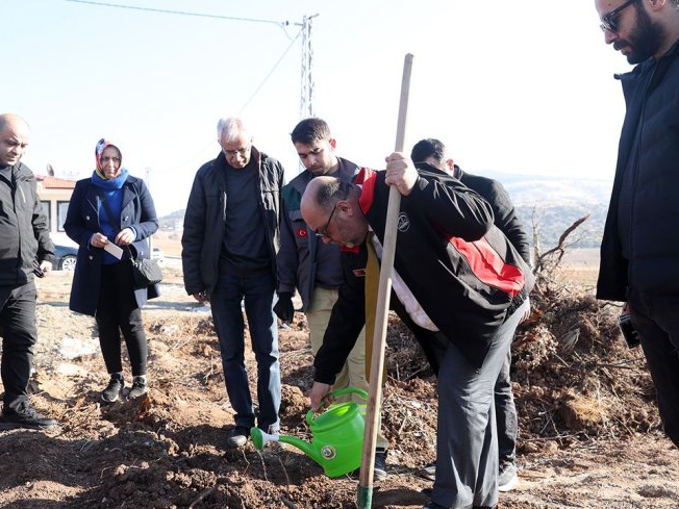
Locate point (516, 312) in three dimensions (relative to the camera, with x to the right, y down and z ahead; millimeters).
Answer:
(782, 258, 3108)

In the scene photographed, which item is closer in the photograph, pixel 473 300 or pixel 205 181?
pixel 473 300

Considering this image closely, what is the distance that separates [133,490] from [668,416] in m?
2.31

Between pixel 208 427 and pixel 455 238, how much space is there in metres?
2.49

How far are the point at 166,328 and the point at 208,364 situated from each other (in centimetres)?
223

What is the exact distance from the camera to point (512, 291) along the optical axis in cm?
290

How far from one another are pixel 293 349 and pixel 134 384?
2.48m

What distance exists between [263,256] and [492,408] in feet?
6.05

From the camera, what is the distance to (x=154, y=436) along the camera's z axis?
4.41 m

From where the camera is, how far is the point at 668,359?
2.44 meters

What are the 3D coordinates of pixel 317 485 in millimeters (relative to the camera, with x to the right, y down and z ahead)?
(-114, 1180, 3600)

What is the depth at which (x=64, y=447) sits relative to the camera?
4.40 meters

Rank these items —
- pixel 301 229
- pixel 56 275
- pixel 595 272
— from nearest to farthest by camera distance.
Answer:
pixel 301 229
pixel 56 275
pixel 595 272

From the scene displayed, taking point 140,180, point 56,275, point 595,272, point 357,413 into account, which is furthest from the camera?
point 595,272

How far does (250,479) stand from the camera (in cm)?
350

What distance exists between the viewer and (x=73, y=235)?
510cm

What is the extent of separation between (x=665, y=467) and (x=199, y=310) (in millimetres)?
8277

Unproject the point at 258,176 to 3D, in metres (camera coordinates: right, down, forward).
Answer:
(-0.51, -0.49, 4.44)

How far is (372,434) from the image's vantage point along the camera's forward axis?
282 centimetres

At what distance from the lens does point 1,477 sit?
379cm

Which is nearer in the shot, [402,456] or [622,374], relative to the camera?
[402,456]

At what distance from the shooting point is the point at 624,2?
2361 mm

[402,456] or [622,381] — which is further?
[622,381]
